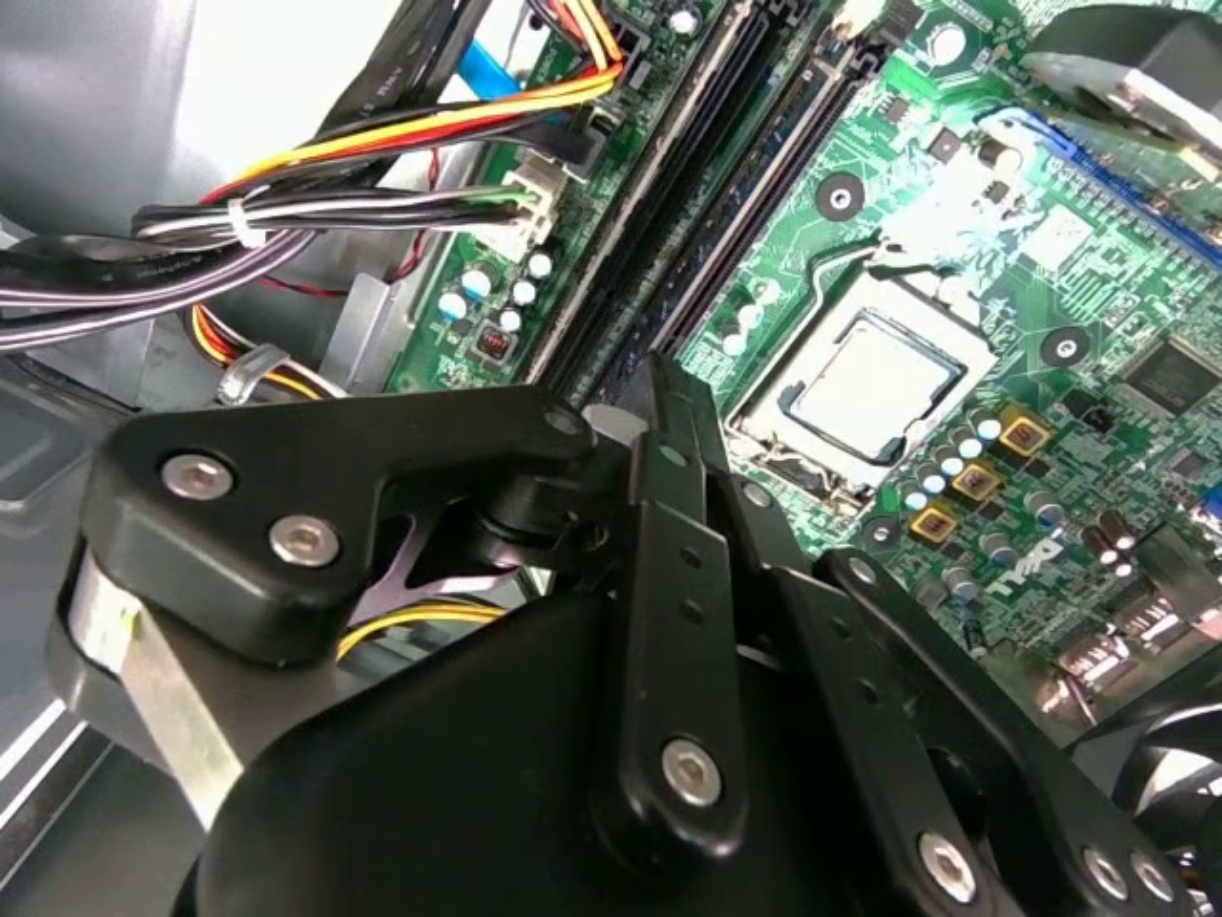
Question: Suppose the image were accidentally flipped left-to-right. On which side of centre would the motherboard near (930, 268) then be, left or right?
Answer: left

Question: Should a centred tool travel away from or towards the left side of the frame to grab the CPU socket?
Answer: away from

